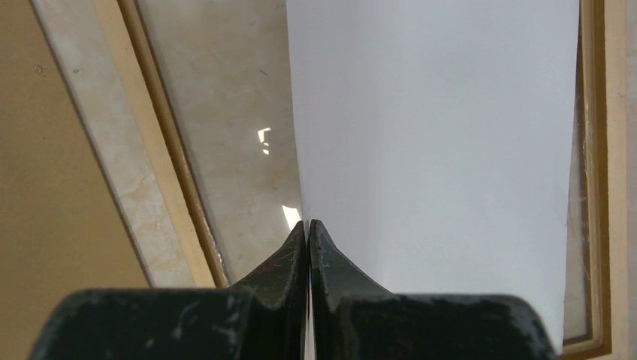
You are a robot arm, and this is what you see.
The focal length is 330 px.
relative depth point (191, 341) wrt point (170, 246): -225 millimeters
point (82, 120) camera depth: 230 millimeters
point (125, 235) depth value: 250 millimeters
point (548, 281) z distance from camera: 279 millimeters
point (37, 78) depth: 221 millimeters
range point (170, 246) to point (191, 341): 251 millimeters
